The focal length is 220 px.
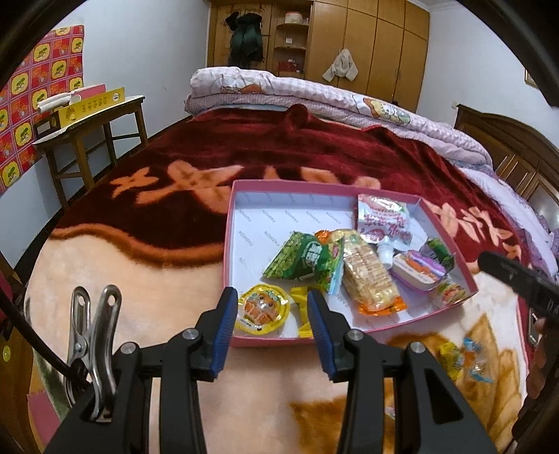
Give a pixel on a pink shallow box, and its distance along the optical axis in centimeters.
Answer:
(241, 196), 24.3 centimeters

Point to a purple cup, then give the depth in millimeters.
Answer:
(416, 269), 175 millimeters

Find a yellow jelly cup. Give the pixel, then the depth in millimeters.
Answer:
[262,309], 147 millimeters

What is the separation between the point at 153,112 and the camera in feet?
5.170

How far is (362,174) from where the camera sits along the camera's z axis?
38.3 centimetres

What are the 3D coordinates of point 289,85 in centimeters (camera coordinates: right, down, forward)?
(8.5, -68.2, 77.4)

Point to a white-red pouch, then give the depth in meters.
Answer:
(384, 220), 0.212 meters

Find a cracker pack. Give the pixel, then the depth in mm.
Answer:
[367,276], 171 mm

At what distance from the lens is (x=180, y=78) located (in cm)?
184.4

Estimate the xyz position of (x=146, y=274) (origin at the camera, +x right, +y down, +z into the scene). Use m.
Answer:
(-0.119, 0.034, 0.179)

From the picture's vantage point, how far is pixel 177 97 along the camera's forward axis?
6.317 ft

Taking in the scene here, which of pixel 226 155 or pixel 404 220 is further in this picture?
pixel 226 155

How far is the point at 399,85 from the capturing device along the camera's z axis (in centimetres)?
187.4

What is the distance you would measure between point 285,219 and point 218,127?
46.0 cm

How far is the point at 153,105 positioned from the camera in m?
1.540

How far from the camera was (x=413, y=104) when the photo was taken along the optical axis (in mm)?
2012

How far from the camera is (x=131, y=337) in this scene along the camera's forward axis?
138 millimetres

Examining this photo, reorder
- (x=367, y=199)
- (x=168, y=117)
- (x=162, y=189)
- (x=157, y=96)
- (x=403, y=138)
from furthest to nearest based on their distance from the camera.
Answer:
(x=168, y=117) > (x=157, y=96) > (x=403, y=138) > (x=162, y=189) > (x=367, y=199)

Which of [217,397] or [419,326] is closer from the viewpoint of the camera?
[217,397]

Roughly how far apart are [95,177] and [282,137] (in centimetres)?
136.0

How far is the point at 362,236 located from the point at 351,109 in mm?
902

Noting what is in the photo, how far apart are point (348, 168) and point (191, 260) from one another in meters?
0.341

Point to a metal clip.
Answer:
(93, 335)
